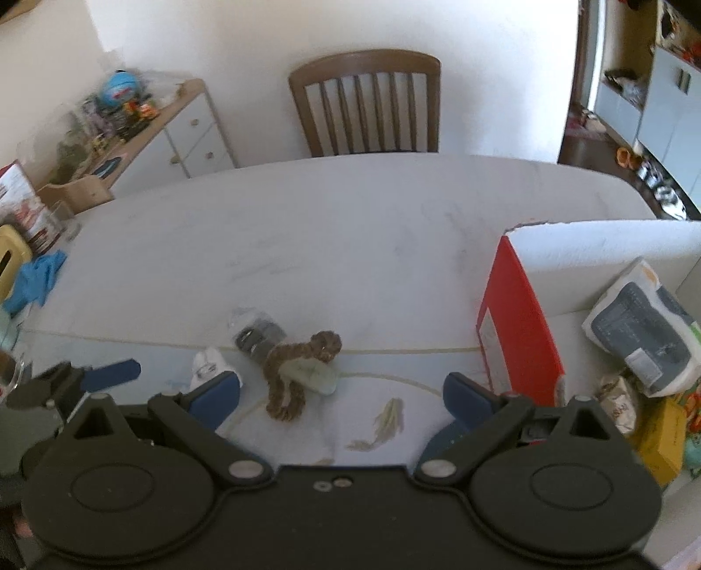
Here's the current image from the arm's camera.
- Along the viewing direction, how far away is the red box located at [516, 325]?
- Around 17.2 centimetres.
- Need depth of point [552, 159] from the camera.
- I'd estimate 102.7 centimetres.
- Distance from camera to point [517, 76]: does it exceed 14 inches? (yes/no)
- yes
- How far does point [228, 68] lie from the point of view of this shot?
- Close to 84.3 centimetres.
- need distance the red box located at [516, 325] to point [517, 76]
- Around 108.9 centimetres.
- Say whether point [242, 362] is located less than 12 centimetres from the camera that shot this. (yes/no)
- no
